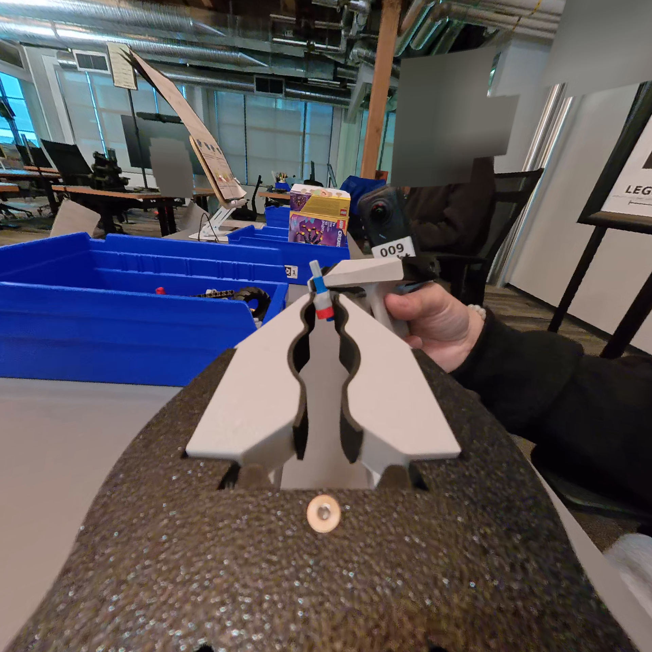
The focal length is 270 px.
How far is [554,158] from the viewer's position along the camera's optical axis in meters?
2.901

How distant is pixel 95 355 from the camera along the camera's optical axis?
0.246 metres

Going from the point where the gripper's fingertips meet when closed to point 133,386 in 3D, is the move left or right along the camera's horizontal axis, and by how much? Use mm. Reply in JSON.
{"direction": "left", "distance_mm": 187}

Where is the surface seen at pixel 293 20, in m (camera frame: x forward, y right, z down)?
(3.868, -0.459, -4.324)

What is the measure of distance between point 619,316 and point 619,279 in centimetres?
29.7

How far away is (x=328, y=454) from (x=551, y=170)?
4046mm

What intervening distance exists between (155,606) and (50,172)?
5378 mm

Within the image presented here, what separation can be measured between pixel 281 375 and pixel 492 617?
0.215 feet

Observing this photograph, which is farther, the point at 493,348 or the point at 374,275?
the point at 493,348

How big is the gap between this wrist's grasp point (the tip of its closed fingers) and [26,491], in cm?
22.6

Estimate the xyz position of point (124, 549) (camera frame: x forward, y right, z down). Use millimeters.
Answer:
(49, -36, 40)

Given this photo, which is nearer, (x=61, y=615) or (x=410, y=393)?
(x=61, y=615)

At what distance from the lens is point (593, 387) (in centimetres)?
23.9

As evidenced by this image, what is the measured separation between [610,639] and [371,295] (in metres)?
0.148

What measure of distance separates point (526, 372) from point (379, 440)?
0.242 metres

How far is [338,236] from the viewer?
66.5 centimetres

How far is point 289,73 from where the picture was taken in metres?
4.951

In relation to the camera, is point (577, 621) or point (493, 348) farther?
point (493, 348)

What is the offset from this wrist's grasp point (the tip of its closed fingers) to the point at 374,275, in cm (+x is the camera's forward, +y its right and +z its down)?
(1.1, 2.9, -1.6)

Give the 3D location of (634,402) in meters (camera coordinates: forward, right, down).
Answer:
(0.231, 0.261, 0.065)

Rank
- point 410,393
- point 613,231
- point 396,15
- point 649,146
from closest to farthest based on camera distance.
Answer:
point 410,393 → point 649,146 → point 613,231 → point 396,15

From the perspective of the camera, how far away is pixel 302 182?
2.886 metres

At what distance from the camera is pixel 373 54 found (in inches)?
149.56

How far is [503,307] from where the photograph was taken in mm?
2815

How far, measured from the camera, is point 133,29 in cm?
410.0

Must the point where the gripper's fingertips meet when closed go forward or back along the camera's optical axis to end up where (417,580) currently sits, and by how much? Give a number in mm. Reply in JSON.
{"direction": "back", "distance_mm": 110}

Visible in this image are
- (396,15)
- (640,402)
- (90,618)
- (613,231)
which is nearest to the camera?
(90,618)
